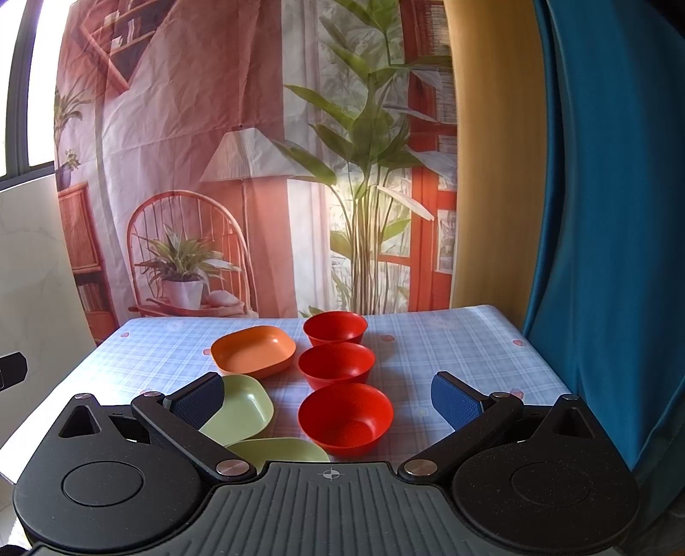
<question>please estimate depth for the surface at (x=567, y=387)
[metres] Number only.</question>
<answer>0.432</answer>
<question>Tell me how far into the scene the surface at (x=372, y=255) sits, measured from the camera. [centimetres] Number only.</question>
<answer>76.2</answer>
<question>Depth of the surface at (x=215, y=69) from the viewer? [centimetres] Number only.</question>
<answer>60.6</answer>
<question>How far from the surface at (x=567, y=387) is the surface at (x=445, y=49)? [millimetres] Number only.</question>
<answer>744</answer>
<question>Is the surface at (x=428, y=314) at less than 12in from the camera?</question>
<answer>no</answer>
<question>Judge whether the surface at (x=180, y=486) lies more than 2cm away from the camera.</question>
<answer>yes</answer>
